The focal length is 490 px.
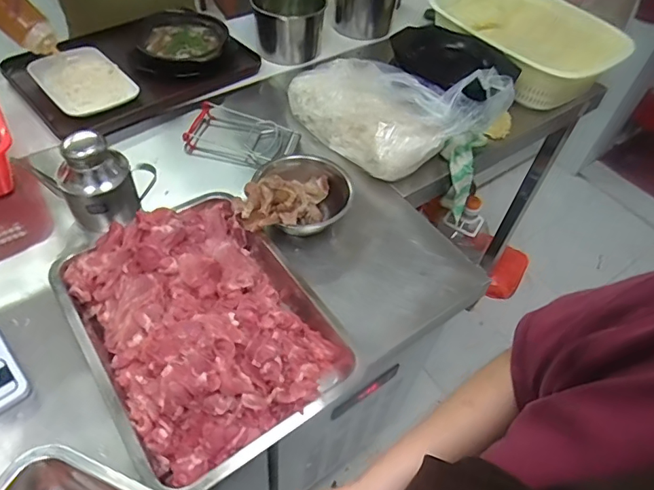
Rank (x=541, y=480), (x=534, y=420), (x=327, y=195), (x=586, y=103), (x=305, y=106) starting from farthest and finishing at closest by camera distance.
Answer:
1. (x=586, y=103)
2. (x=305, y=106)
3. (x=327, y=195)
4. (x=534, y=420)
5. (x=541, y=480)

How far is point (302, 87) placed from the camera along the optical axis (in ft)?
2.831

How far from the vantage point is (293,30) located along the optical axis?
0.949 metres

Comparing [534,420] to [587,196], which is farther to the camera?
[587,196]

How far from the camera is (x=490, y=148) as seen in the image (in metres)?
0.904

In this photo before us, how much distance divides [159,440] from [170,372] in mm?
73

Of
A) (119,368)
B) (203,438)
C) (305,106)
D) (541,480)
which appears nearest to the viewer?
(541,480)

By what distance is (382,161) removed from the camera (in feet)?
2.579

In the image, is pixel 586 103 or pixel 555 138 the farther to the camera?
pixel 555 138

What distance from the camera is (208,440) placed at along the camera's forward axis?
1.623 ft

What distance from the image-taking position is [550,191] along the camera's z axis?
1729 millimetres

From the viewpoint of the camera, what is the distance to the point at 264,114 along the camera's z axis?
37.64 inches

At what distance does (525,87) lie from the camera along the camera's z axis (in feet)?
3.086

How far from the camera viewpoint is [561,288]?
1.717m

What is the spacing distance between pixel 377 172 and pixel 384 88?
0.133m

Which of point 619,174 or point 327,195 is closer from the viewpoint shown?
point 327,195

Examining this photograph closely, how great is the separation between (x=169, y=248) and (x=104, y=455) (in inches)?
9.43

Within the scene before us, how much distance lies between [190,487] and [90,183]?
408mm

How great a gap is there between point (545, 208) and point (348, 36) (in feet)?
3.399

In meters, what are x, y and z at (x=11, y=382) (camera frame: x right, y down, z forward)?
(-0.347, 0.151, 0.543)

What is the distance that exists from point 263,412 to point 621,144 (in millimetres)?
2117

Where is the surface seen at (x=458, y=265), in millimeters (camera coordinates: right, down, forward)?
(192, 29, 725)

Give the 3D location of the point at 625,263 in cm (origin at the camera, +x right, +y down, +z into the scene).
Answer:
(107.7, 6.7, 179.6)
